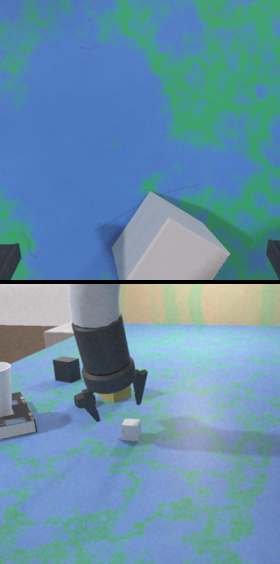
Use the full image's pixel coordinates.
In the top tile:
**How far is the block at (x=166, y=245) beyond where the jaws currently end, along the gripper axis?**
1.4 cm

